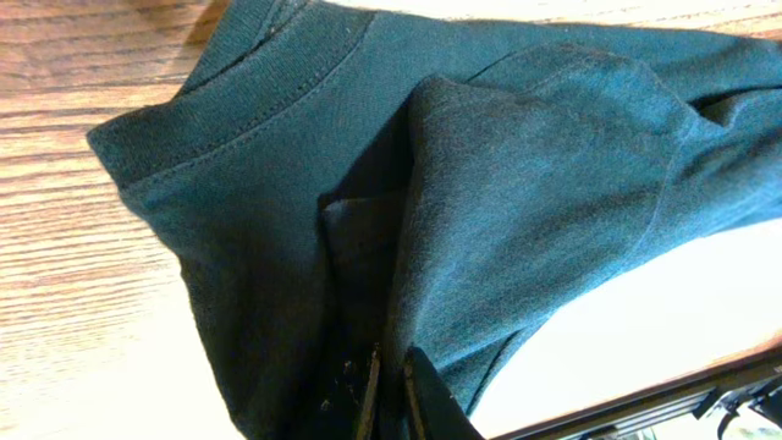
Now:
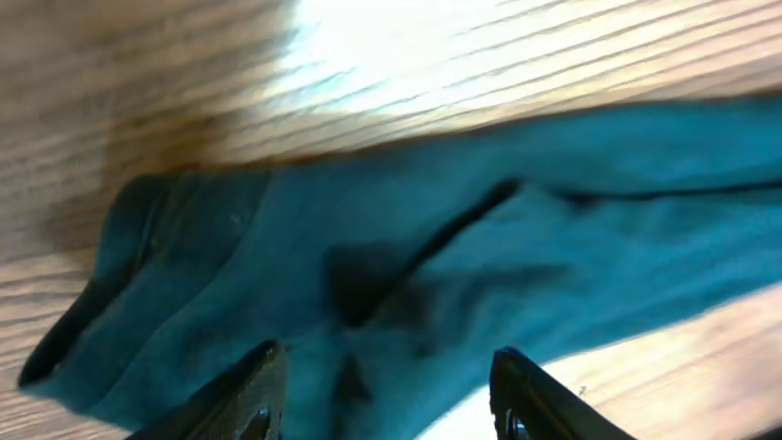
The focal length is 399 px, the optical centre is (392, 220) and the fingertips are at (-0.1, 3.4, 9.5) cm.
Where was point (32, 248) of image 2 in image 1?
[130, 75]
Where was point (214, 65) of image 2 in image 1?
out of view
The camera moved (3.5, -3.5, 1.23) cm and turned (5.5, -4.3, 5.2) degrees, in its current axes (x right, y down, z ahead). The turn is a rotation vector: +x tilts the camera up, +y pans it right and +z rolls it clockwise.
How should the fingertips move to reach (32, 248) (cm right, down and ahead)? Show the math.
Match in image 1: (130, 75)
Lens distortion: small
With the camera's turn undone = (130, 75) rotated by (-5.5, 4.3, -5.2) degrees = (168, 143)
Shift in x = 168 - 32 = 136 px
Pixels from centre = 168 - 392 = -224 px
Depth = (focal length × move right - pixels from centre × move ahead) / shift = (399 × 3.5 - (-224) × 1.23) / 136 = (1396.5 - (-275.52)) / 136 = 1672.02 / 136 = 12.3 cm
Right of the camera ≈ -11.3 cm
Down from the camera ≈ 0.9 cm
From the fingertips = (right, down, depth) - fingertips = (-11.3, 0.9, 12.3) - (-0.1, 3.4, 9.5) = (-11.2, -2.5, 2.8) cm
Would closing now pinch that exact spot? no
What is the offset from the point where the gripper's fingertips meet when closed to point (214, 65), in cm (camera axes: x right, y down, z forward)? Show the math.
Match in image 1: out of view, so can't triangulate
Depth ≈ 11.1 cm
Right of the camera = (x - centre x) × depth / focal length = (214 - 392) × 11.1 / 399 = -5.0 cm
Down from the camera = (y - centre y) × depth / focal length = (65 - 220) × 11.1 / 399 = -4.3 cm
From the fingertips = (right, down, depth) - fingertips = (-5.0, -4.3, 11.1) - (-0.1, 3.4, 9.5) = (-4.9, -7.7, 1.6) cm
Would closing now pinch that exact spot? no
